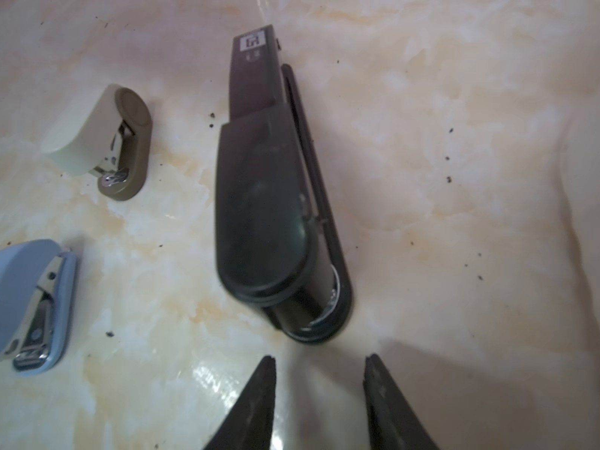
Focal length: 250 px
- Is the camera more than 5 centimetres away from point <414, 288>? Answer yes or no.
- Yes.
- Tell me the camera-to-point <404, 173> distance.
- 12.4 centimetres.
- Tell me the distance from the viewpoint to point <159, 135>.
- 18.0 centimetres.
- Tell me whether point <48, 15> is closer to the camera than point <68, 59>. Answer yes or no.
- No.
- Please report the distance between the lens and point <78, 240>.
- 16.5 centimetres.
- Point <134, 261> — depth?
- 14.9 centimetres.
